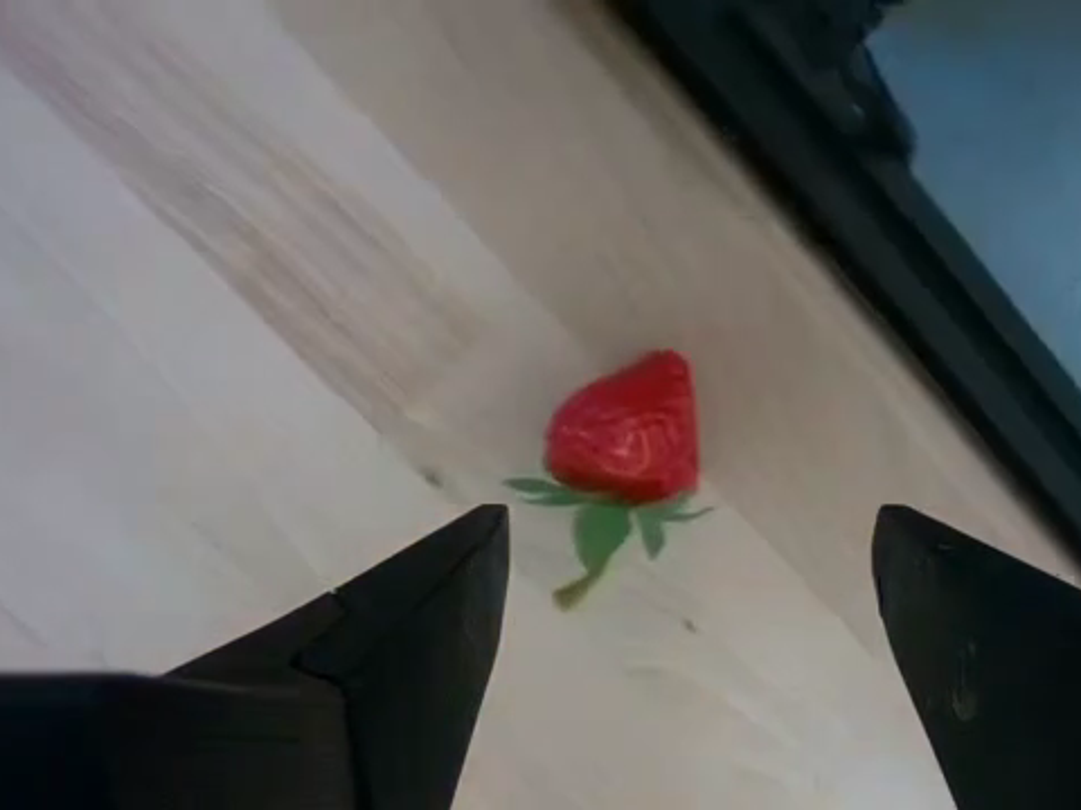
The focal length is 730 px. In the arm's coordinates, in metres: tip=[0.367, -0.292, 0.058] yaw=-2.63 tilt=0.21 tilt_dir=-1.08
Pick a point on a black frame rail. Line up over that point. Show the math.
Black frame rail: pixel (962, 293)
Spot straight below the gripper: (683, 488)
Offset right in the image ≈ 0.058 m
Offset up in the image ≈ 0.038 m
Image right, in the arm's axes = (cos(yaw), sin(yaw)) = (cos(-2.63), sin(-2.63)) = (-0.872, -0.490)
Image up, in the arm's axes = (-sin(yaw), cos(yaw)) = (0.490, -0.872)
Move = offset right · image right + offset up · image up = 0.058 · (-0.872, -0.490) + 0.038 · (0.490, -0.872) = (-0.032, -0.062) m
Goal = tip + move = (0.367, -0.292) + (-0.032, -0.062) = (0.335, -0.354) m
Distance to move = √((-0.032)² + (-0.062)²) = 0.070 m
Lined up before moving (within 0.02 m)? 0.070 ≥ 0.02, so no
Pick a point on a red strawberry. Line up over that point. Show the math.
Red strawberry: pixel (629, 428)
Spot straight below the gripper: (683, 488)
Offset right in the image ≈ -0.010 m
Offset up in the image ≈ 0.013 m
Image right, in the arm's axes = (cos(yaw), sin(yaw)) = (cos(-2.63), sin(-2.63)) = (-0.872, -0.490)
Image up, in the arm's axes = (-sin(yaw), cos(yaw)) = (0.490, -0.872)
Move = offset right · image right + offset up · image up = -0.010 · (-0.872, -0.490) + 0.013 · (0.490, -0.872) = (0.015, -0.006) m
Goal = tip + move = (0.367, -0.292) + (0.015, -0.006) = (0.382, -0.298) m
Distance to move = √(0.015² + (-0.006)²) = 0.016 m
Lined up before moving (within 0.02 m)? 0.016 < 0.02, so yes
